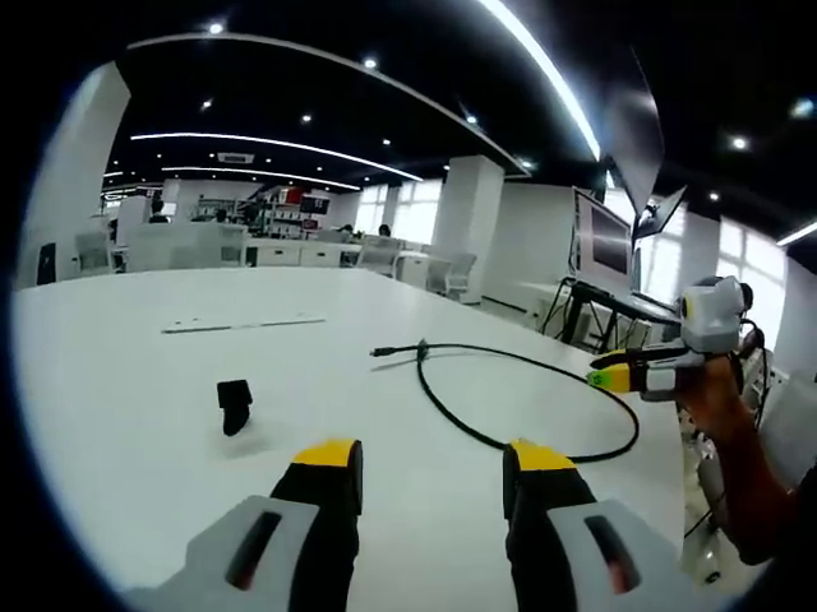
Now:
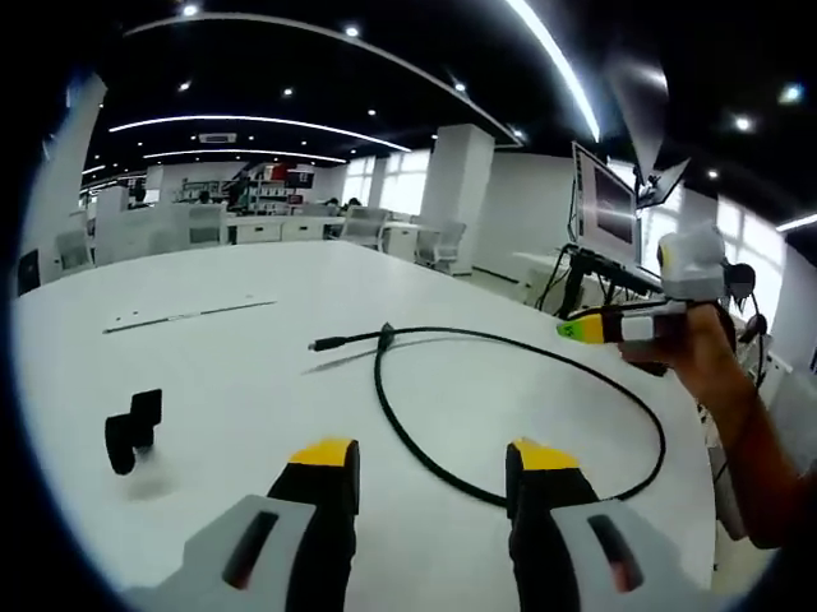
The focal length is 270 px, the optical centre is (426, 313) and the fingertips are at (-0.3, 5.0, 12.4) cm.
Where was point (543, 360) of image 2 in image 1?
[545, 373]
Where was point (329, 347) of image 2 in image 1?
[384, 354]
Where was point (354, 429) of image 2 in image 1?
[397, 423]
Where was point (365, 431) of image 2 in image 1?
[405, 427]
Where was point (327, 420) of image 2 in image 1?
[380, 414]
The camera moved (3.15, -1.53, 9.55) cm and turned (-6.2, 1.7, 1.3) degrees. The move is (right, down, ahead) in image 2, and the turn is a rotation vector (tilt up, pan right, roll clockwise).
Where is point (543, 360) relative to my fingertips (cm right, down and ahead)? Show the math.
Match in image 1: (545, 373)
Lens distortion: too large to triangulate
Depth ≈ 32.4 cm
Right of the camera ≈ 15.3 cm
Down from the camera ≈ 6.1 cm
Offset = (right, down, depth) - fingertips = (15.3, 6.1, 32.4) - (-0.3, 5.0, 12.4) = (15.6, 1.1, 20.0) cm
Between the fingers? no
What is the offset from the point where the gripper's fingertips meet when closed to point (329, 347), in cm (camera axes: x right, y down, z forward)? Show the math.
Match in image 1: (384, 354)
Lens distortion: too large to triangulate
Depth ≈ 24.0 cm
Right of the camera ≈ -9.0 cm
Down from the camera ≈ 3.2 cm
Offset = (right, down, depth) - fingertips = (-9.0, 3.2, 24.0) - (-0.3, 5.0, 12.4) = (-8.7, -1.8, 11.6) cm
Between the fingers? no
